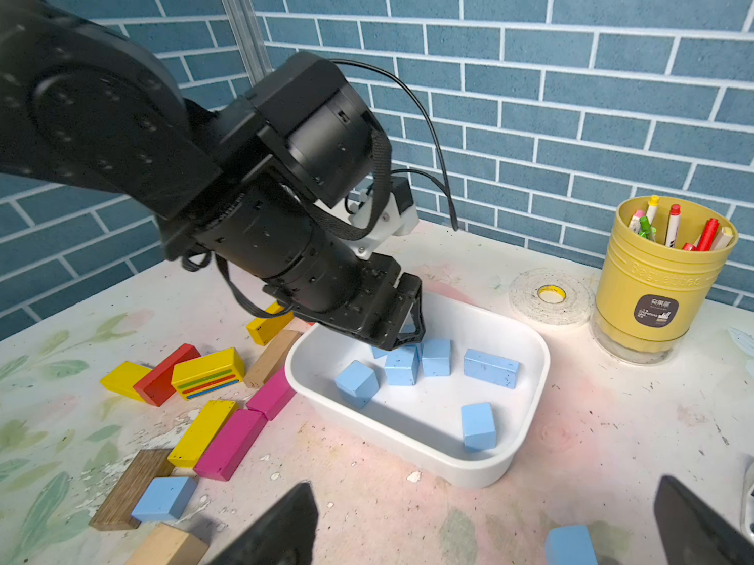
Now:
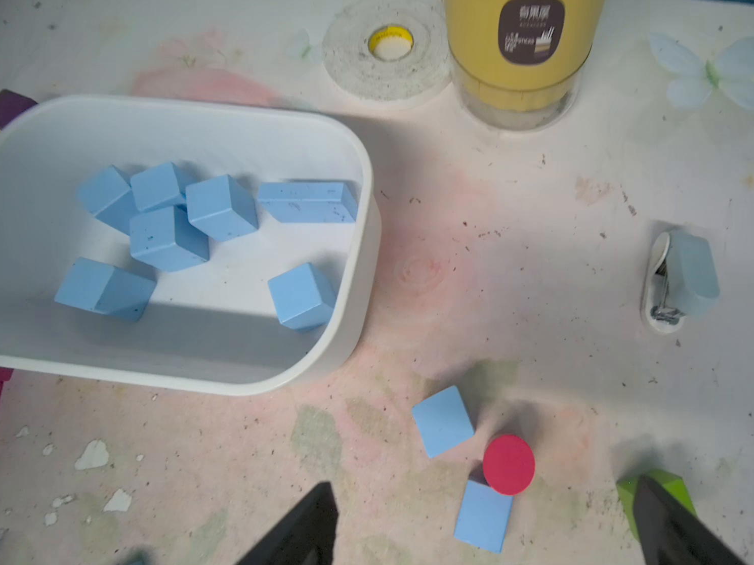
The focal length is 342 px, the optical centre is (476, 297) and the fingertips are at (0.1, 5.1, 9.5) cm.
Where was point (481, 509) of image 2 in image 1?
out of view
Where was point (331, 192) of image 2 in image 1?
[510, 365]
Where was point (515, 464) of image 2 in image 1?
out of view
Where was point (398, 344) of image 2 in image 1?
[532, 485]
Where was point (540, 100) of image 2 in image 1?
[653, 348]
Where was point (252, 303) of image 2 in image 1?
[434, 420]
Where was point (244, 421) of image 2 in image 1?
[408, 504]
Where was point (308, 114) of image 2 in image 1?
[515, 320]
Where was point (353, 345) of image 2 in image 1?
[503, 472]
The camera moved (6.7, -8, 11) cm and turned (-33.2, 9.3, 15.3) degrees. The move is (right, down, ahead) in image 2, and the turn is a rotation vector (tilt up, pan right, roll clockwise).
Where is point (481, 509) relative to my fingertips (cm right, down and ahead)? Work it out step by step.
In image 1: out of view, so can't triangulate
Depth by eye: about 20.3 cm
Right of the camera: about 0.2 cm
Down from the camera: about 11.7 cm
Offset = (right, down, depth) - fingertips = (0.2, 11.7, 20.3) - (0.1, 5.1, 9.5) = (0.1, 6.6, 10.8) cm
Between the fingers? no
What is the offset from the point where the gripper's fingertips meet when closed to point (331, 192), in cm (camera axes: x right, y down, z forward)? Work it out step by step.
In image 1: (510, 365)
Lens distortion: small
Without the rotation = (510, 365) rotated by (33.2, -9.3, -15.3) degrees = (443, 157)
Parallax in x = 443 - 331 = 112 px
Pixels from centre = 443 - 476 = -33 px
Depth = (focal length * move right - pixels from centre * move ahead) / parallax = (342 * 6.7 - (-33) * 11) / 112 = (2291.4 - (-363)) / 112 = 2654.4 / 112 = 23.7 cm
Right of the camera: about -10.1 cm
Down from the camera: about -6.8 cm
Offset = (right, down, depth) - fingertips = (-10.1, -6.8, 23.7) - (0.1, 5.1, 9.5) = (-10.2, -11.9, 14.2) cm
Between the fingers? no
